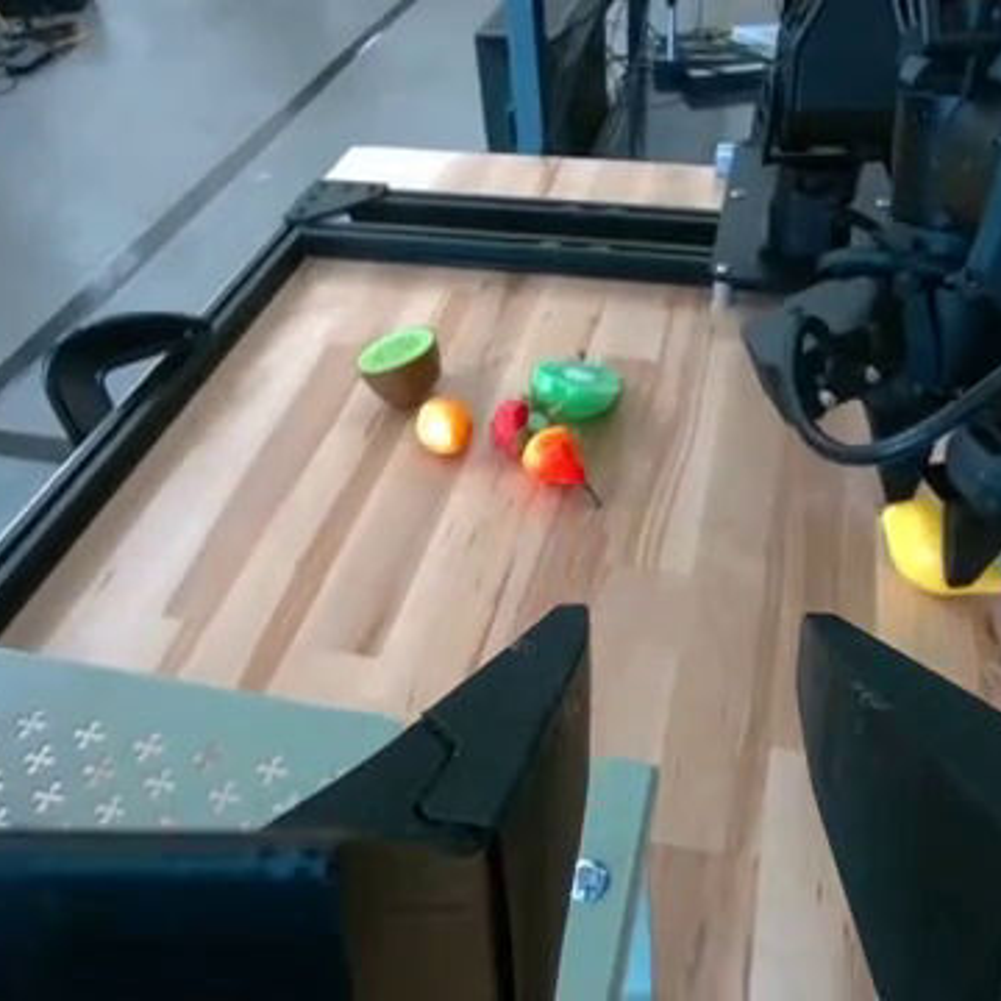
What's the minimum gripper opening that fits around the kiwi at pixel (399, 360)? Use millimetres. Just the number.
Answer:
47
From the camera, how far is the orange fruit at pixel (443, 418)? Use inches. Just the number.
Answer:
19.6
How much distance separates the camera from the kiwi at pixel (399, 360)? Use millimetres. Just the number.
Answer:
518
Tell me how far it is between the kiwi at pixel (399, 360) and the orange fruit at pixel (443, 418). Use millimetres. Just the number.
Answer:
50
